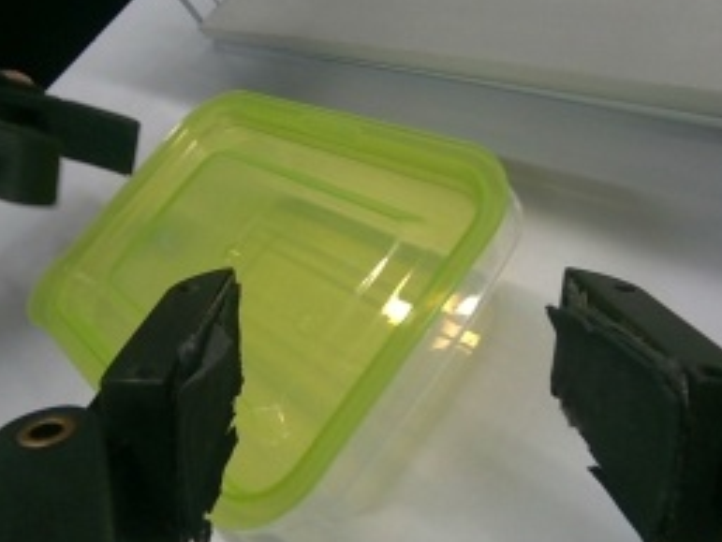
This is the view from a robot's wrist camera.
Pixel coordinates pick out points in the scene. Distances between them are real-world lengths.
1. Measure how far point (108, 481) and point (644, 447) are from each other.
Estimated: 66mm.
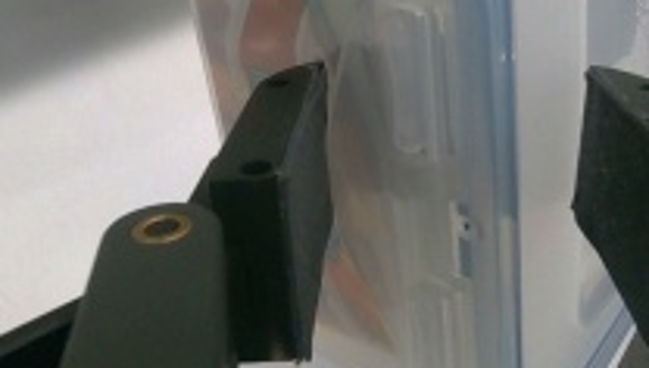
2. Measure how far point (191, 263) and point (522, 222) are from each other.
Estimated: 68mm.
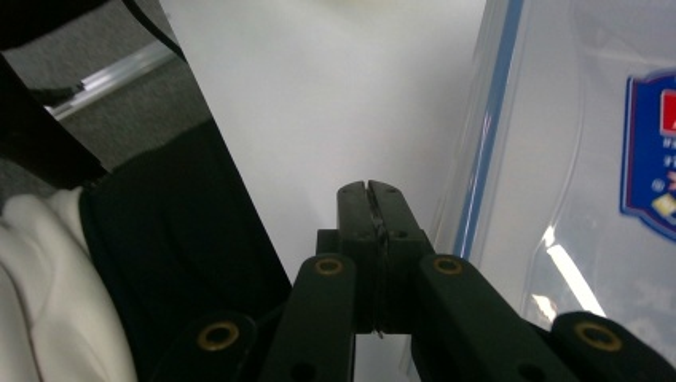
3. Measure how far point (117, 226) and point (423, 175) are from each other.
Estimated: 262mm.
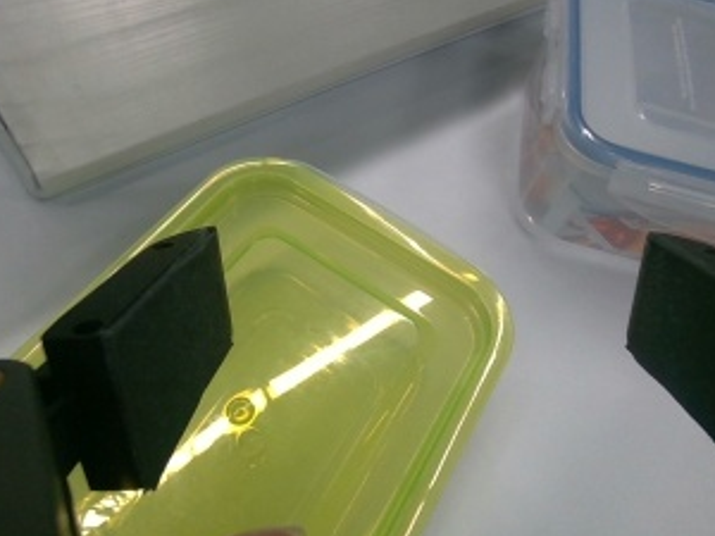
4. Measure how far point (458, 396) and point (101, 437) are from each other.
Estimated: 100mm.
